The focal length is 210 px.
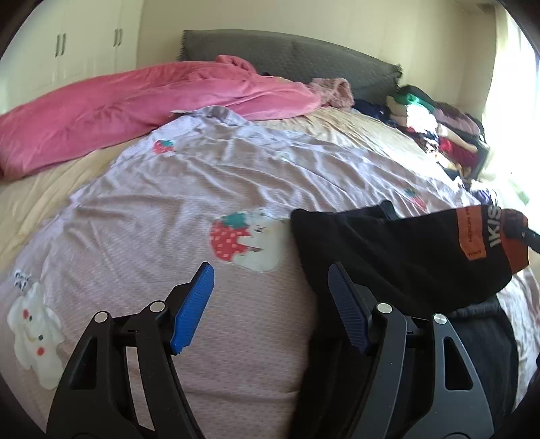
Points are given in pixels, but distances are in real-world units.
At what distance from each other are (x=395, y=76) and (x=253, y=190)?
211.4cm

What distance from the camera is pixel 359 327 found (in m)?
0.067

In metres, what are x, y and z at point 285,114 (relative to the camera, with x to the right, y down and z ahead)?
(0.066, -0.412, 0.786)

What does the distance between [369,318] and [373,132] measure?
112.6cm

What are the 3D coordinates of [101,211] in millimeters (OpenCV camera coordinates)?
(-239, -4, 223)

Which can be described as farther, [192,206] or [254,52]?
[254,52]

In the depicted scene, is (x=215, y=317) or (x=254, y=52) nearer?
(x=215, y=317)

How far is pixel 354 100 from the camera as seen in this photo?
1.535 metres

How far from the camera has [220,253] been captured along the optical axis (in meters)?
0.212

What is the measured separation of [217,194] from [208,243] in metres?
0.090

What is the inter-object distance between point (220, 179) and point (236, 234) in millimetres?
119

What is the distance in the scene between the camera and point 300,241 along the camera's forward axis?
0.758ft

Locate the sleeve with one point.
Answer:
[449, 243]

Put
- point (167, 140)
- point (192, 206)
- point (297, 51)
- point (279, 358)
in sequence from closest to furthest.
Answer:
point (279, 358) < point (192, 206) < point (167, 140) < point (297, 51)

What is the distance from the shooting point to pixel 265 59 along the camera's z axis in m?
1.510

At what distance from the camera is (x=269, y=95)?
2.410 ft

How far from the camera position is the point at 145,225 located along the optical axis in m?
0.221

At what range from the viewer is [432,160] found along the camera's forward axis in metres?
0.837
